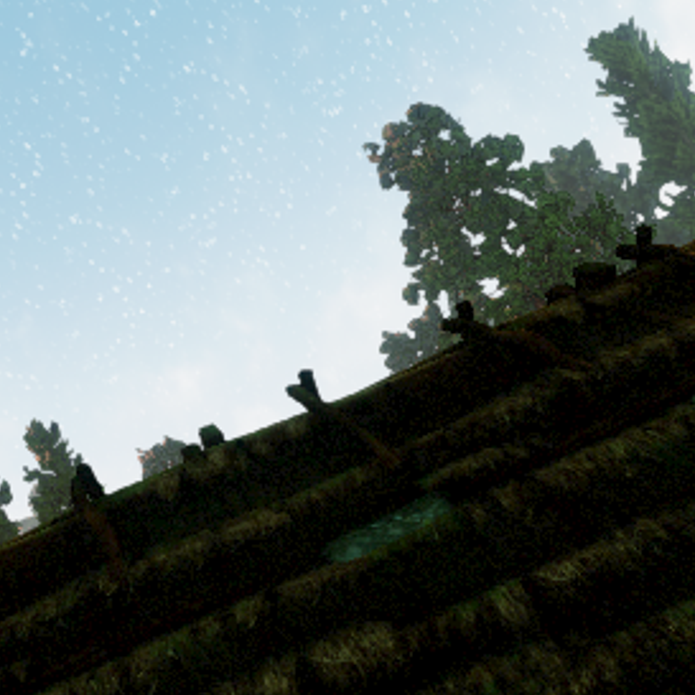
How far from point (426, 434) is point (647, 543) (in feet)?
7.34

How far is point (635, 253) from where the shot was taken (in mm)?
8937

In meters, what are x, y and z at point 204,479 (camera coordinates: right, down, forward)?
(-1.25, 1.17, 6.91)

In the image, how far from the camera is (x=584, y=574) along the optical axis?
4704 millimetres

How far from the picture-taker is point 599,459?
5.62 m

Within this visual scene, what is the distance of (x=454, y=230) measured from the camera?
3200 inches

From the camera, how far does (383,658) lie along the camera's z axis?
4.34 meters

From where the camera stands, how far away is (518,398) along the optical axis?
6.81 metres

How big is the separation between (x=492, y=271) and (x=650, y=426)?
72757 millimetres

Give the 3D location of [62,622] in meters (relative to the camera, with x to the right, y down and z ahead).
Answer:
(-2.09, 2.01, 5.50)

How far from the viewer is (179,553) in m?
5.87

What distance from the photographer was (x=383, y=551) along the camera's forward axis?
5.25 m

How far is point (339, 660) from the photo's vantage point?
171 inches

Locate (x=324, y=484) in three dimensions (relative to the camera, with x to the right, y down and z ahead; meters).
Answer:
(-0.20, 1.09, 6.31)
